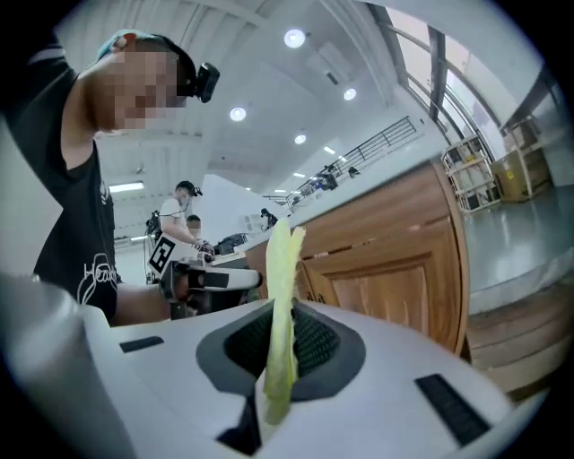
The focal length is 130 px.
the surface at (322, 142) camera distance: 5006 mm
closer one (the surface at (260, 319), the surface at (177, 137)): The surface at (260, 319)
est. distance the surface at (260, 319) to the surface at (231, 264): 1142 mm
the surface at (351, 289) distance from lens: 232 mm
